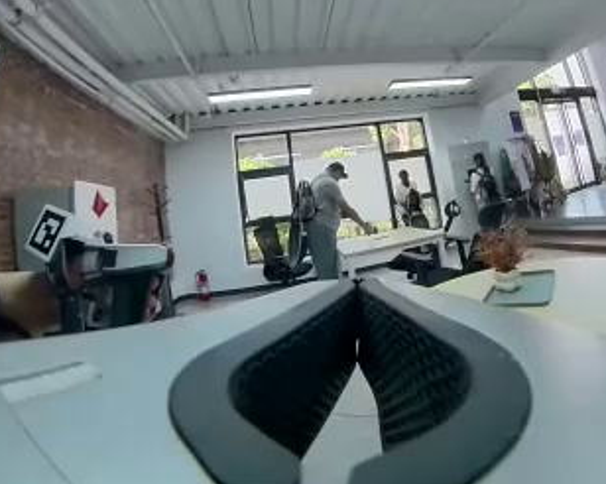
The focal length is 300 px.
### From where the camera sits, does the spot at (x=508, y=305) lie nearer than the spot at (x=199, y=178)? Write 1 for yes and 0 for no.
1

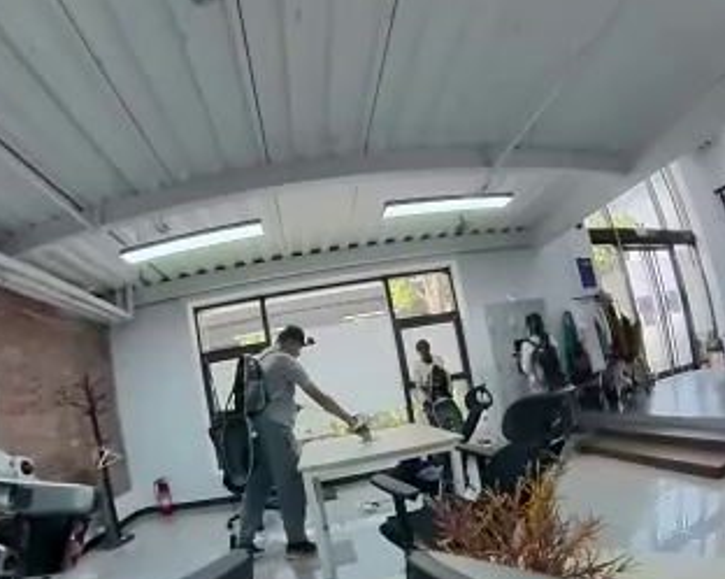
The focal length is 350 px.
### From where the camera sits, does the spot at (x=270, y=217) lie nearer than the spot at (x=356, y=138)? Write 1 for yes and 0 for no.
0

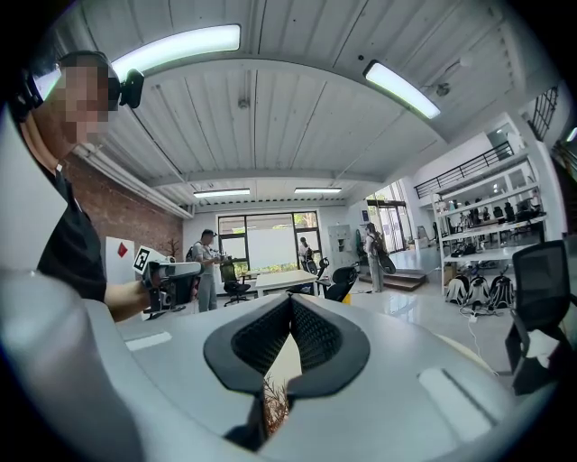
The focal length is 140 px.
### From where the camera sits, does the spot at (x=220, y=287) lie nearer than the spot at (x=296, y=114)? Write 1 for yes and 0 for no.
0

